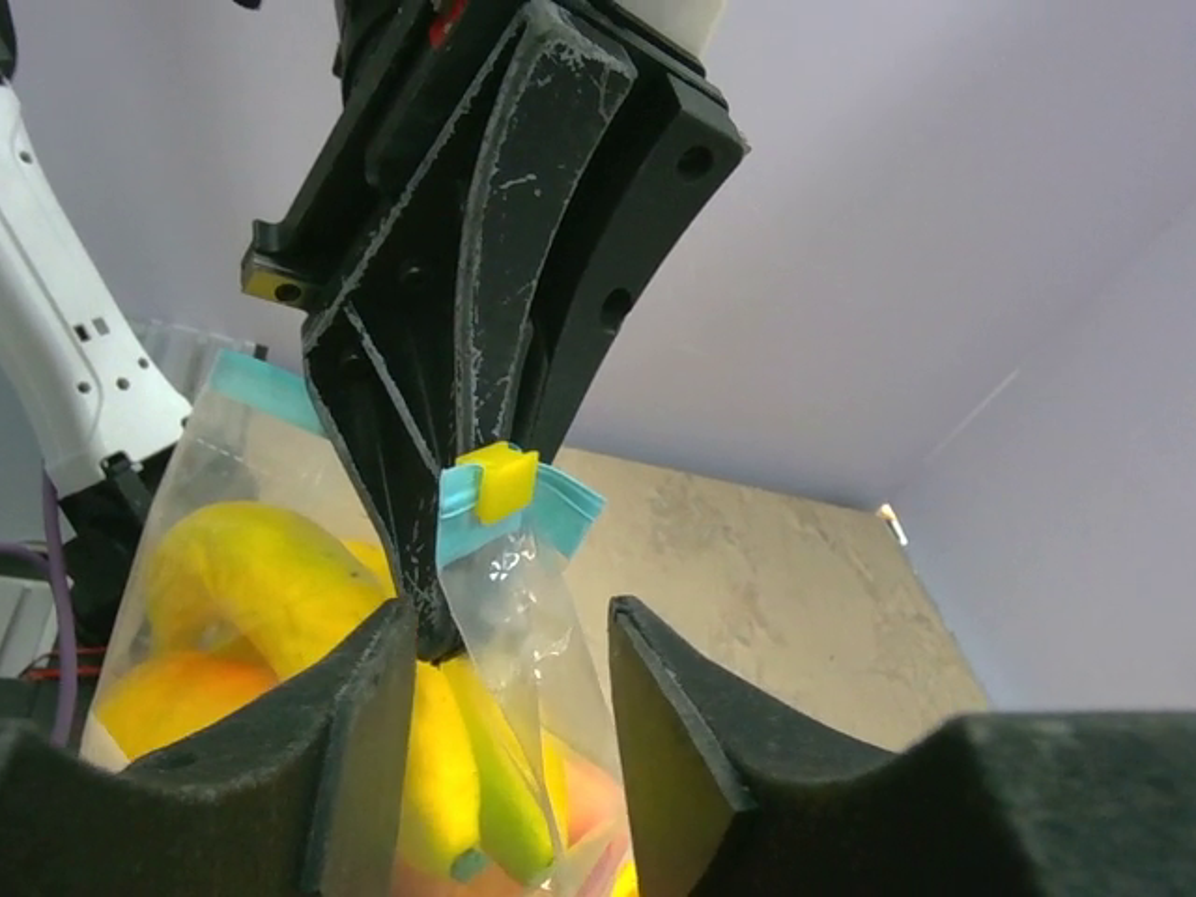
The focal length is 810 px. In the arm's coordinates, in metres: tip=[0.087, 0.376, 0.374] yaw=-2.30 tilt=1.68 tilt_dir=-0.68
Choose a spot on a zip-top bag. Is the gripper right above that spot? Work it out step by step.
Zip-top bag: pixel (509, 589)
Spot straight below the gripper: (503, 618)
Gap right in the image ~ 0.000 m
Gap up in the image ~ 0.006 m
Image right, in the arm's axes = (cos(yaw), sin(yaw)) = (cos(-2.30), sin(-2.30)) = (-0.666, -0.746)
Image up, in the arm's axes = (-sin(yaw), cos(yaw)) = (0.746, -0.666)
Move = gap right * image right + gap up * image up = 0.000 * (-0.666, -0.746) + 0.006 * (0.746, -0.666) = (0.004, -0.004) m
Goal = tip + move = (0.087, 0.376) + (0.004, -0.004) = (0.091, 0.372) m
Distance to move = sqrt(0.004**2 + (-0.004)**2) = 0.006 m
Lined up (within 0.02 m)? 0.006 < 0.02, so yes
